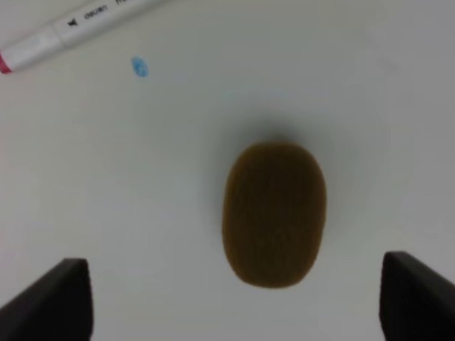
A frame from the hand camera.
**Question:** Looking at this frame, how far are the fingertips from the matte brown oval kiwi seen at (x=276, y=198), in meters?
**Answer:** 0.118 meters

